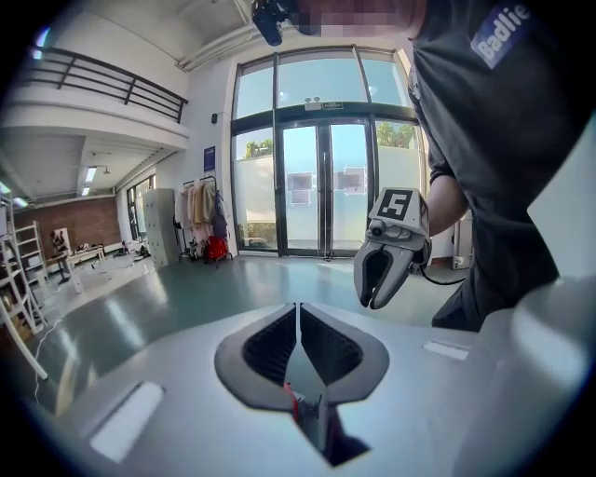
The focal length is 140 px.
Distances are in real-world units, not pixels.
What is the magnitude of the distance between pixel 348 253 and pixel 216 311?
209.1 cm

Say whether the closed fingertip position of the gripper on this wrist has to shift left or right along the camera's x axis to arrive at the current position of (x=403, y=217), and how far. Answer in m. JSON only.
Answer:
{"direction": "right", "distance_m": 0.149}

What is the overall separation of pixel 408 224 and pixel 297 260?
2252 millimetres

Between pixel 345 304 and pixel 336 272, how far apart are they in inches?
26.10

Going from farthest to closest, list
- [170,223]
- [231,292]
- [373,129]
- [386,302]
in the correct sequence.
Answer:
[170,223], [373,129], [231,292], [386,302]

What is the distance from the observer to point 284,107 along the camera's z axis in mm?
1931

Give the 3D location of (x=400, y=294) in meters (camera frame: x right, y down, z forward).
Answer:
(1.124, 0.653, 1.272)

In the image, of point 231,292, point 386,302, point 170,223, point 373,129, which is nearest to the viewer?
point 386,302

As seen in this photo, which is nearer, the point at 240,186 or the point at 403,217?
the point at 403,217

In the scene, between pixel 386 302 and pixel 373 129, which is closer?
pixel 386 302

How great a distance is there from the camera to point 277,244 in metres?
2.528

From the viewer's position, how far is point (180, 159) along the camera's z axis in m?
2.246

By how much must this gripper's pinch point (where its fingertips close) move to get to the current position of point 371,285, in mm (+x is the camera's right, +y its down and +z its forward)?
(118, 33, 110)

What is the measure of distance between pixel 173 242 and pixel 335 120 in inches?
151.35

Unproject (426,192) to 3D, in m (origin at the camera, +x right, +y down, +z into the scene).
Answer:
(2.167, -0.724, 1.823)

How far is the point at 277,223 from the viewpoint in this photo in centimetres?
243.4

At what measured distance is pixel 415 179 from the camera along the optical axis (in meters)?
1.871

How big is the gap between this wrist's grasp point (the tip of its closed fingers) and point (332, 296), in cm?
146.5

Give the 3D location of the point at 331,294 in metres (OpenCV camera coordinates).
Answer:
(0.355, 0.645, 1.433)

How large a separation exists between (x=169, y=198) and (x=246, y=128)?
85.36 inches

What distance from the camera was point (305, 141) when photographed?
2.074 metres

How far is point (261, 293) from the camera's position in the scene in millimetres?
1497

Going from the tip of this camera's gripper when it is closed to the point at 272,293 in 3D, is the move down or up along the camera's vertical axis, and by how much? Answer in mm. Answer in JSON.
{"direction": "down", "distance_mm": 598}

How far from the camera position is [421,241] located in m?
0.170

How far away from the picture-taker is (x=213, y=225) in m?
2.066

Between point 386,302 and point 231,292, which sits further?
point 231,292

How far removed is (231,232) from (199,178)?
3.997 ft
